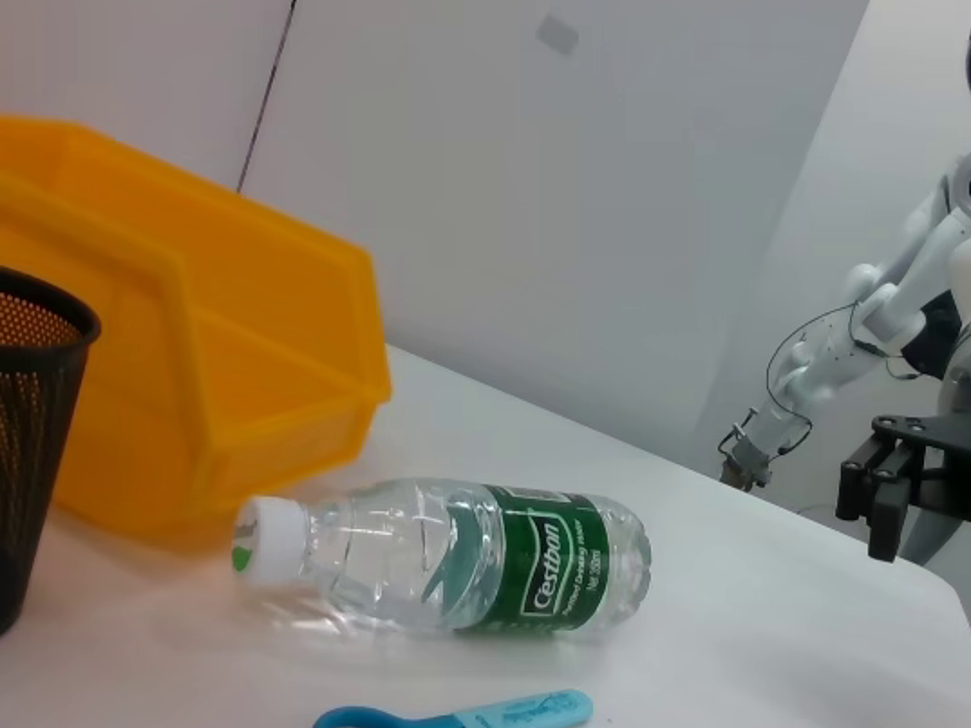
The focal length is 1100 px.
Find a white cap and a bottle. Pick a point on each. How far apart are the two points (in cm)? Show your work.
White cap: at (272, 532), depth ≈ 40.6 cm
Bottle: at (411, 551), depth ≈ 43.2 cm
Gap across the image ≈ 4.9 cm
Depth gap = 43.2 - 40.6 = 2.6 cm
Total distance = √(gap across the image² + depth gap²) = √(4.9² + 2.6²) = 5.5 cm
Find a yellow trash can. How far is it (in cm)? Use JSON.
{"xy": [239, 378], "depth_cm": 54.8}
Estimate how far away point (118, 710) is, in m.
0.34
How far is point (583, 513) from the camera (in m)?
0.48
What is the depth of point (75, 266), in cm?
42.5
